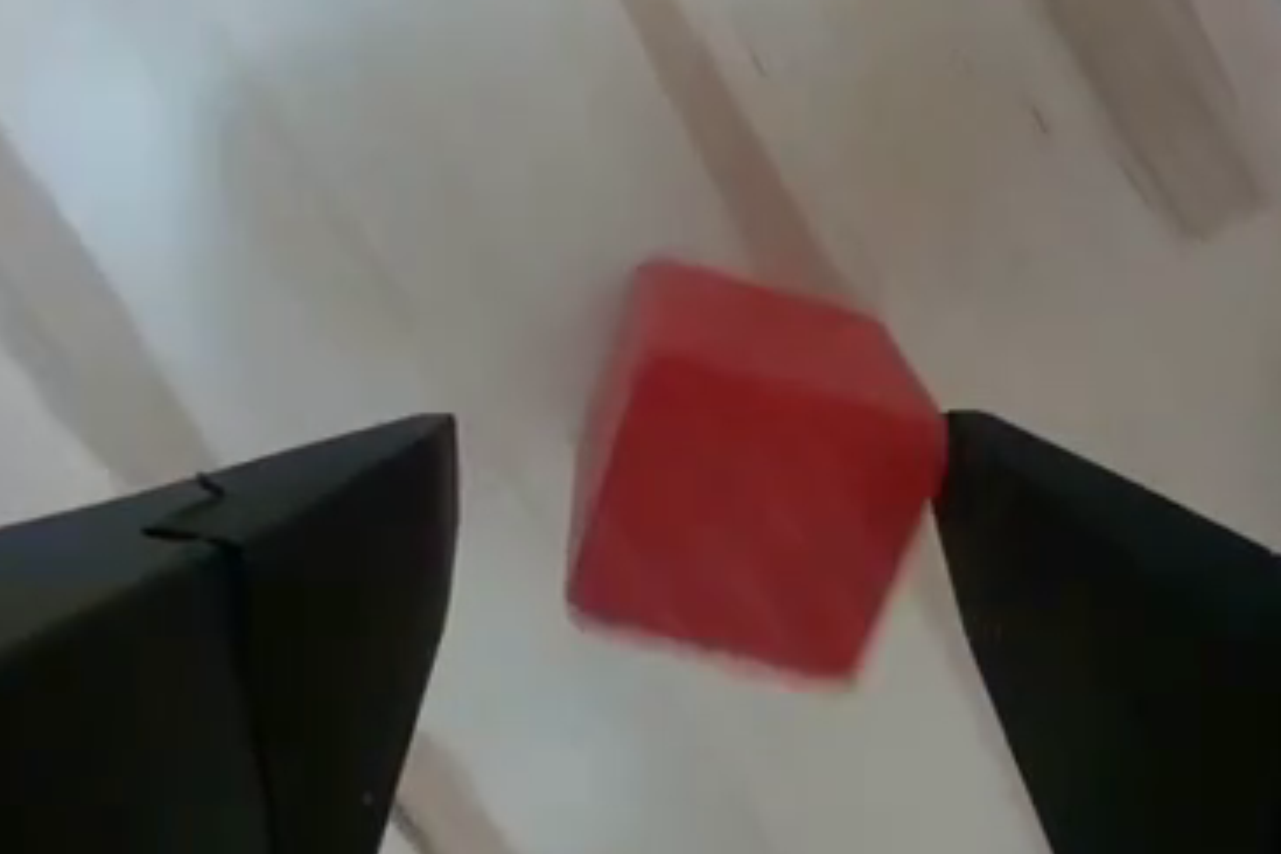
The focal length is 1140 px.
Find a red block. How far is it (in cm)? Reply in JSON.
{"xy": [750, 470], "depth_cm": 9.8}
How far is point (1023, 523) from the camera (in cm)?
8.8
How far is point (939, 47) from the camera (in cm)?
11.0
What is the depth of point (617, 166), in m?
0.114
